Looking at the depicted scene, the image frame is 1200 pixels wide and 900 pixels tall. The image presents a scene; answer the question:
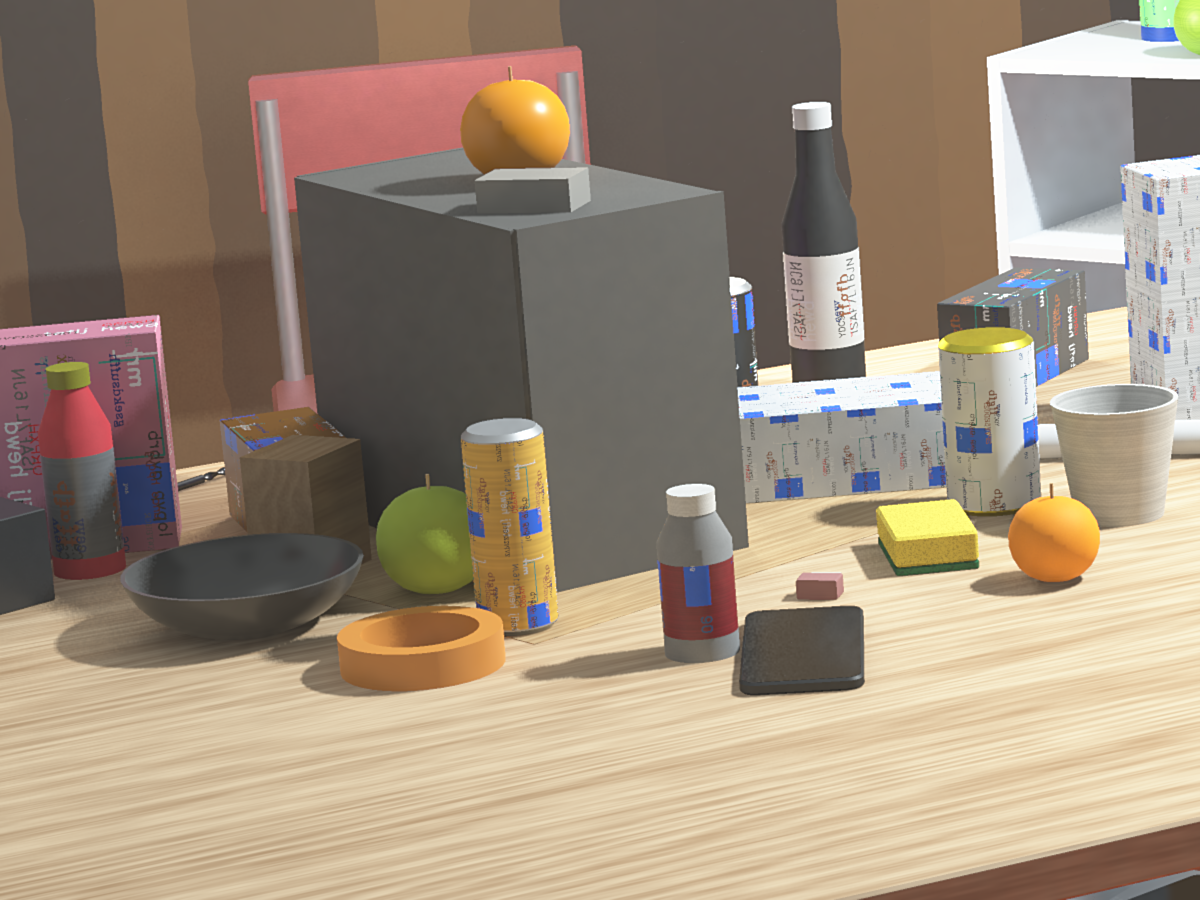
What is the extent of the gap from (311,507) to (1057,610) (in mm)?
525

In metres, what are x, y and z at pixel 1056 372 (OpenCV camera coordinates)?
(0.365, -0.062, 3.085)

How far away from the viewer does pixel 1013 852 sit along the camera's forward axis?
2.036m

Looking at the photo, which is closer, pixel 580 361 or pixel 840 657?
pixel 840 657

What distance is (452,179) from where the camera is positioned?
273.6cm

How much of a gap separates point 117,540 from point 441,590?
0.894ft

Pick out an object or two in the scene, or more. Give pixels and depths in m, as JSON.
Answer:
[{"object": "can", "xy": [989, 420], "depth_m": 2.667}, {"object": "phone", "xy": [803, 650], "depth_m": 2.389}]

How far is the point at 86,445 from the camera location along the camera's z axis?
2.696 meters

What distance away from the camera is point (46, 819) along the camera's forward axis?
7.260 feet

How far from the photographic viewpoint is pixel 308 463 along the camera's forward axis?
103.65 inches

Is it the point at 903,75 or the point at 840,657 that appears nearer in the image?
the point at 840,657

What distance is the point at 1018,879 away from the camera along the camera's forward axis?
79.83 inches

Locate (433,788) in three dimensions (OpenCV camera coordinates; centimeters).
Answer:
(-9.6, 19.4, 221.2)

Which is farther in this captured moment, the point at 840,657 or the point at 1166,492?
the point at 1166,492

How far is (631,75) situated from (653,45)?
0.053 m

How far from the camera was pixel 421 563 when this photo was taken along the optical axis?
2.572 metres

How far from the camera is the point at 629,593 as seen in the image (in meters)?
2.571

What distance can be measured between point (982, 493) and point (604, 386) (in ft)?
0.956
